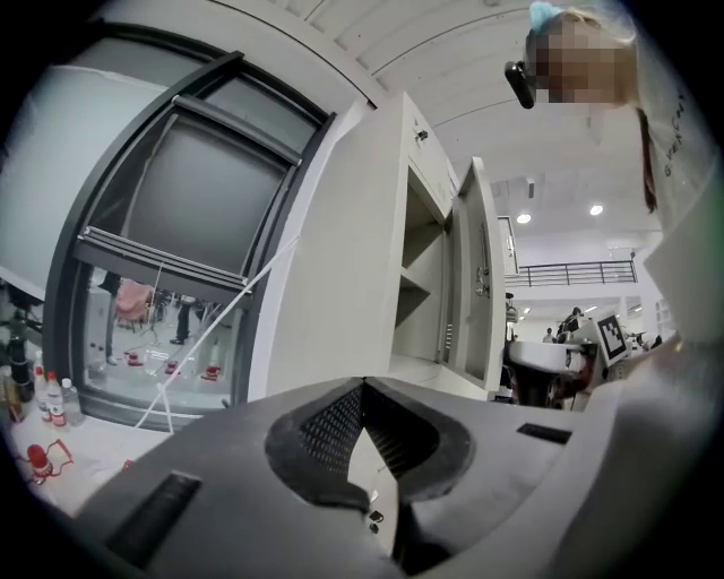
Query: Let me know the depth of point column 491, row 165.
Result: From where the picture was taken, point column 491, row 165 is about 125.1 cm away.
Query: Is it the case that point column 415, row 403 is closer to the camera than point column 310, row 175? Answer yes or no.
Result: Yes.
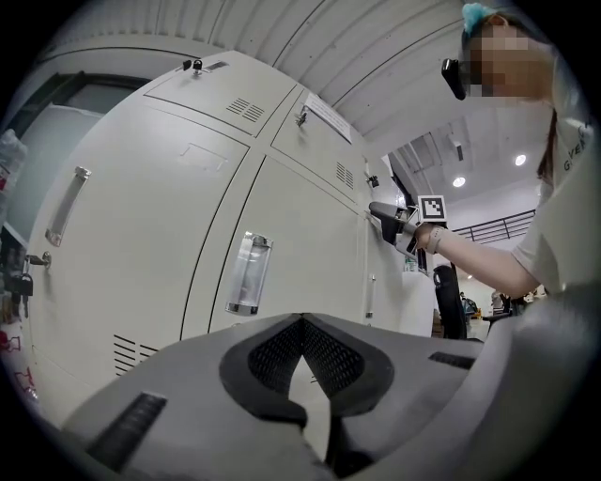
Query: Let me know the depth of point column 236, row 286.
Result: From where the picture was taken, point column 236, row 286 is about 16.6 cm away.
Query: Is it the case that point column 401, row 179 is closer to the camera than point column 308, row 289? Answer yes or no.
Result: No.
